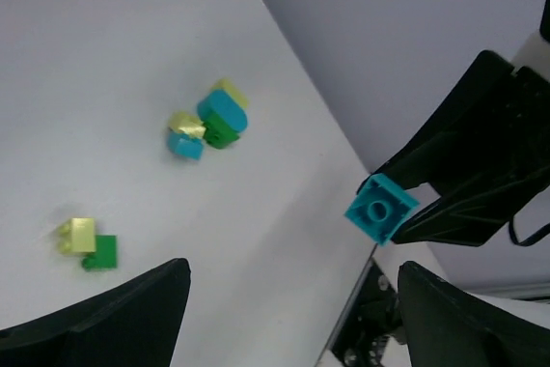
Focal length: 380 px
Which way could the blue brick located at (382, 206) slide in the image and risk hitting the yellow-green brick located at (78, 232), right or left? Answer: Left
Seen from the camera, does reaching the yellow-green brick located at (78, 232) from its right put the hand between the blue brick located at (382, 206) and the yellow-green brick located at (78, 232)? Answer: Yes
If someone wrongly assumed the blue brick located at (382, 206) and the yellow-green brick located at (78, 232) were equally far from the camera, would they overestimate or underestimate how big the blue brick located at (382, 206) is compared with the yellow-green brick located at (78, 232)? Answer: Overestimate
